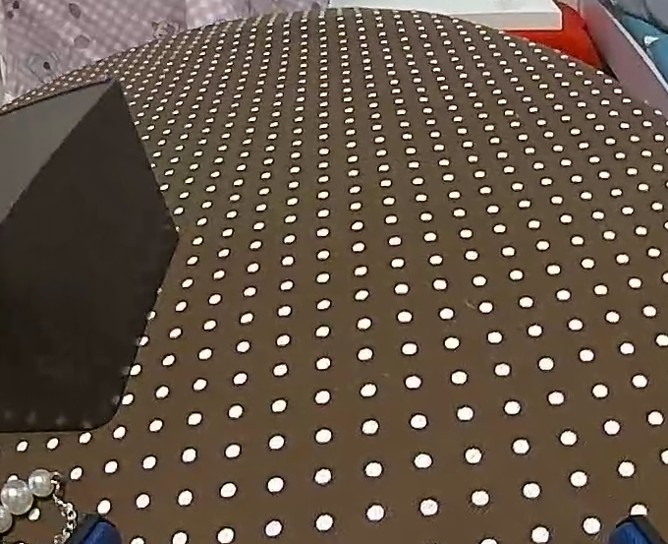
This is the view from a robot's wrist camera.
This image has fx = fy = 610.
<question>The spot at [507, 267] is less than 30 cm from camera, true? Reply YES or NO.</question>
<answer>YES</answer>
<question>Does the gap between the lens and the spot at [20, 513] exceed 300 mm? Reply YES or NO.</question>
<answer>NO</answer>
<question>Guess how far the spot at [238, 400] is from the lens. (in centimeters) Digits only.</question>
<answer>16.1</answer>
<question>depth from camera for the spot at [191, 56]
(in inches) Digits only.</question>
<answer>15.8</answer>
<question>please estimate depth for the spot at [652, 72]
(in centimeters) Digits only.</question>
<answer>97.8</answer>
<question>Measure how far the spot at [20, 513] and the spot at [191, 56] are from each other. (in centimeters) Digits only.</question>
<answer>33.8</answer>
